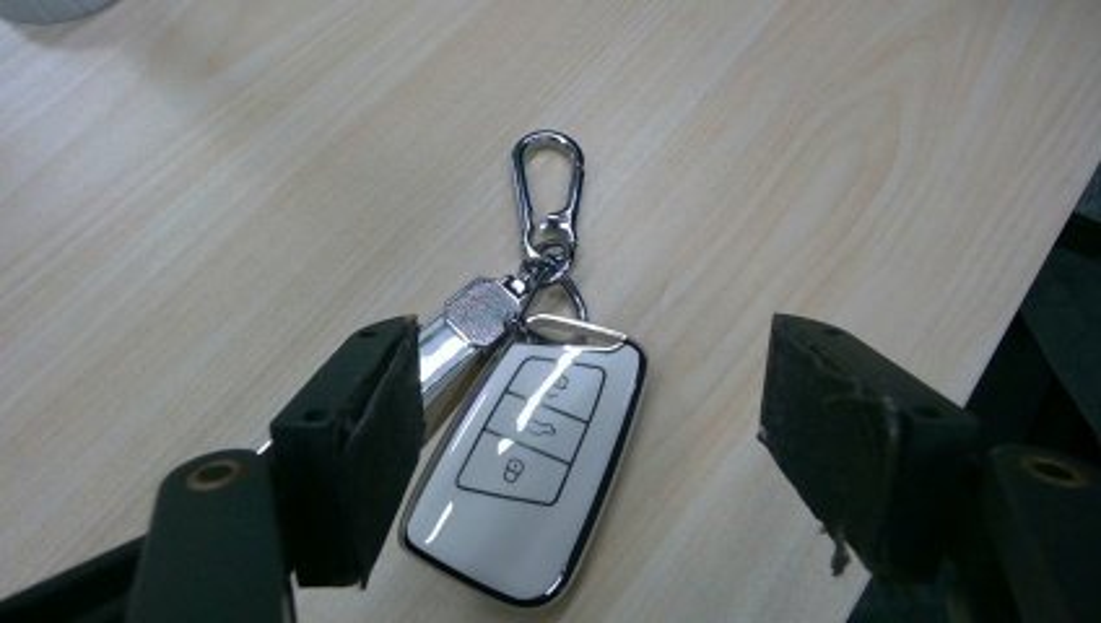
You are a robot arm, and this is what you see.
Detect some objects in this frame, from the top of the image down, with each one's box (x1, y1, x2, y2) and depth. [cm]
1. silver carabiner clip: [512, 130, 584, 283], 16.3 cm
2. white car key fob: [402, 317, 647, 607], 12.7 cm

